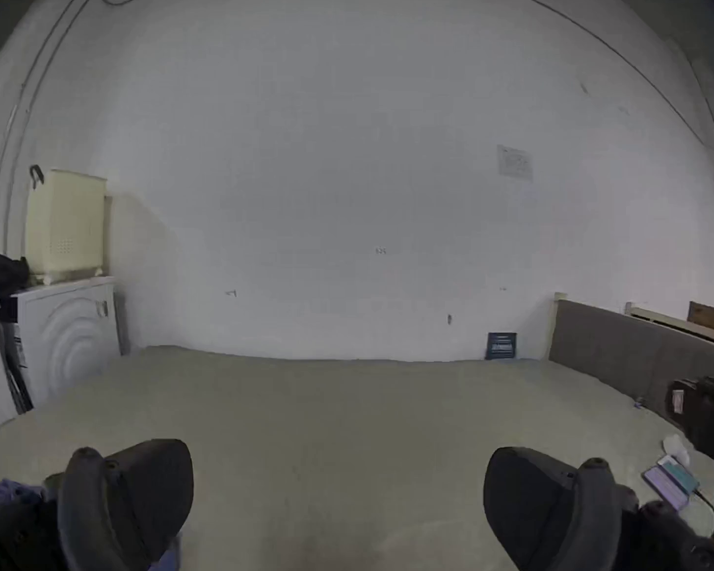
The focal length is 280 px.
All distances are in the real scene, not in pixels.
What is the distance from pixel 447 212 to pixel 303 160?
67.0 centimetres

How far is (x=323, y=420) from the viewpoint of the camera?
65.7 cm

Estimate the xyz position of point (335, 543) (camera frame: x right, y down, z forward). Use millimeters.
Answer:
(-25, 378, 290)

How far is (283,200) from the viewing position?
3.742ft

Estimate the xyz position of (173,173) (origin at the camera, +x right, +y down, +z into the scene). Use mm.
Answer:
(-863, -568, 1089)

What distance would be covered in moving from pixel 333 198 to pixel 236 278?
21.35 inches

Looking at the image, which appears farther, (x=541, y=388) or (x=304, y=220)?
(x=304, y=220)

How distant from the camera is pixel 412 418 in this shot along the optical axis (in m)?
0.68

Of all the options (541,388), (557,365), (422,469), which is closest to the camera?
(422,469)

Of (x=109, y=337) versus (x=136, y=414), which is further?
(x=109, y=337)

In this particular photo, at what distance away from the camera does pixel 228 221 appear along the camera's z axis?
1.13 m

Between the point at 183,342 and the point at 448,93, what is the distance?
1778 millimetres

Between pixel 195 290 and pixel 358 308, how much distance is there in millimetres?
752

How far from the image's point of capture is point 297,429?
23.62 inches

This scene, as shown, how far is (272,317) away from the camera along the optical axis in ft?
3.83

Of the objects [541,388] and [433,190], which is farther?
[433,190]

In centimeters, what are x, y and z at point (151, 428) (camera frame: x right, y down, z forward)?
(-49.9, 33.5, 49.1)

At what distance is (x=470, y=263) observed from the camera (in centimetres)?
121.7

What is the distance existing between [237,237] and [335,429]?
0.90 meters

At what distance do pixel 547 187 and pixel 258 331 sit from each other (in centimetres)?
162.7

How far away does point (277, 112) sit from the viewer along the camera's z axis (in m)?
1.10

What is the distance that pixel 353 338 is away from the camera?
1195 mm

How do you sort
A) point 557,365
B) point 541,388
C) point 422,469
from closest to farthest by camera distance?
point 422,469 < point 541,388 < point 557,365
